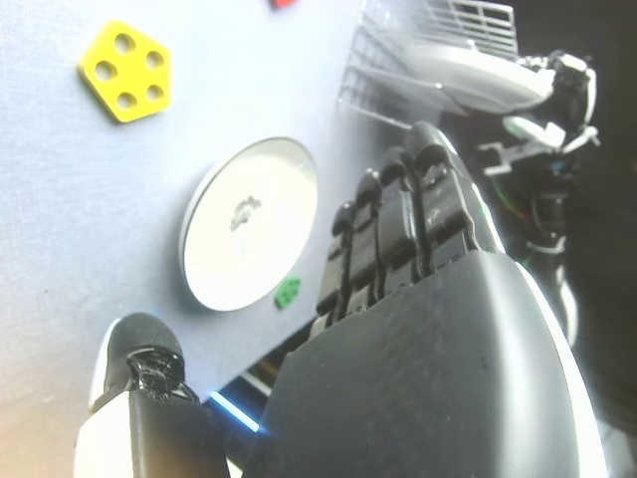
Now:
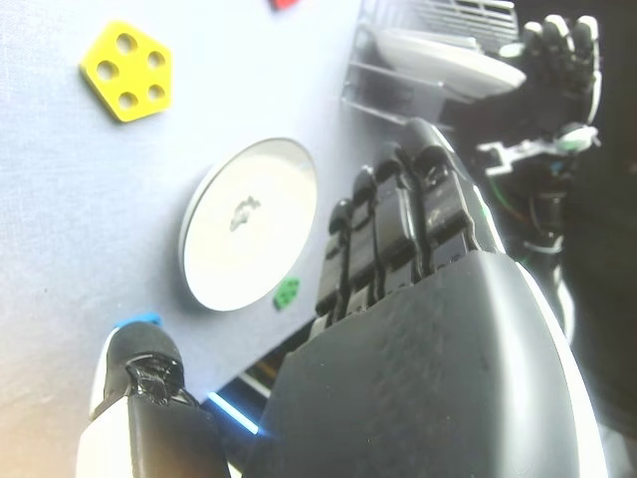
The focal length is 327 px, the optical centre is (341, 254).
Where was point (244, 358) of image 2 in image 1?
[245, 358]
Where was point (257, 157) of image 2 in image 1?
[257, 157]
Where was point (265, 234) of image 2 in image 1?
[265, 234]
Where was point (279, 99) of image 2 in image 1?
[278, 98]
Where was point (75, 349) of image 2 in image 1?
[76, 349]
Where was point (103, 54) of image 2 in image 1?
[101, 54]
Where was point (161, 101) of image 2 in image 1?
[160, 101]
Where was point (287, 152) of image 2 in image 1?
[286, 152]
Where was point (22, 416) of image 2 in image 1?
[24, 417]
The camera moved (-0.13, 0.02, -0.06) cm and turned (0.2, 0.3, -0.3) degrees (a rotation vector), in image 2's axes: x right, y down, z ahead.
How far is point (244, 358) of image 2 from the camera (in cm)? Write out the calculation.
Same point in image 1: (245, 358)
Lens distortion: small
Without the rotation = (245, 358) rotated by (-0.2, -0.3, 0.3) degrees = (242, 359)
Parallax in x = 242 − 244 = -2 px, too small to triangulate
Depth by eye ≈ 47.2 cm
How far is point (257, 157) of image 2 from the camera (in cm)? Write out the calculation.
Same point in image 1: (257, 157)
Lens distortion: small
Without the rotation = (257, 157) rotated by (-0.2, -0.3, 0.3) degrees = (256, 158)
Parallax in x = 256 − 257 = -1 px, too small to triangulate
Depth by eye ≈ 30.6 cm
